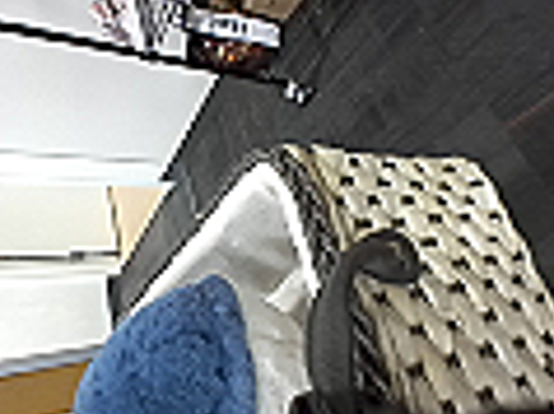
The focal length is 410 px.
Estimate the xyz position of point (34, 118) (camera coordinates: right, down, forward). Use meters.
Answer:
(-1.013, -0.370, 1.678)

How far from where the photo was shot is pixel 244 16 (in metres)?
1.189

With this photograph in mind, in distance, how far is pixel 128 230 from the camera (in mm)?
3391

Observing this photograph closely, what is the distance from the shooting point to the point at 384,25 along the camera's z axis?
1203 millimetres

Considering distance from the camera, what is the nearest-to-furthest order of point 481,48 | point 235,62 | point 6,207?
point 481,48
point 235,62
point 6,207

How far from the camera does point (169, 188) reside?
8.067ft

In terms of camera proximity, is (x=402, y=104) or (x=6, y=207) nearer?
(x=402, y=104)

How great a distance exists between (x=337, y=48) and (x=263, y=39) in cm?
28.9

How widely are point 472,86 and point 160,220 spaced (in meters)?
2.104

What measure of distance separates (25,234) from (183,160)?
5.028 feet

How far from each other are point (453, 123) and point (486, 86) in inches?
4.30

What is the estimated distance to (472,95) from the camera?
38.94 inches

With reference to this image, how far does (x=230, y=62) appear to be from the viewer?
1.235 m

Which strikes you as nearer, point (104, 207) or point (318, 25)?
point (318, 25)

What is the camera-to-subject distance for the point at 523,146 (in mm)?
895

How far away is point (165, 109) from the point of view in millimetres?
1900

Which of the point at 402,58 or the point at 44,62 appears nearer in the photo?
the point at 402,58

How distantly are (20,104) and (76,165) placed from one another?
1.449 ft

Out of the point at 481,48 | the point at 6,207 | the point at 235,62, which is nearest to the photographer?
the point at 481,48

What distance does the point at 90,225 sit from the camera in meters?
3.285

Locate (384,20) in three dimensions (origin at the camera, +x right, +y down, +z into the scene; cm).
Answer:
(31.3, -54.6, 120.3)

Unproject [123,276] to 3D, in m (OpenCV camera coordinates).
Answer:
(-1.267, 0.577, 3.314)

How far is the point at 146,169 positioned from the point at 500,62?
1.777m
